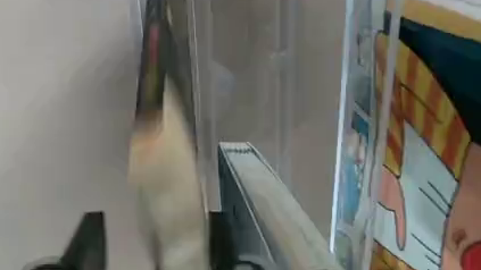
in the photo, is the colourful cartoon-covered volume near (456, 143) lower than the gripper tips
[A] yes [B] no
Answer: B
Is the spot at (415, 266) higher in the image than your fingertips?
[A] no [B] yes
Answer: A
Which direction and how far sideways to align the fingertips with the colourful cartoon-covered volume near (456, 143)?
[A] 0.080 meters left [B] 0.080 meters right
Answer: B
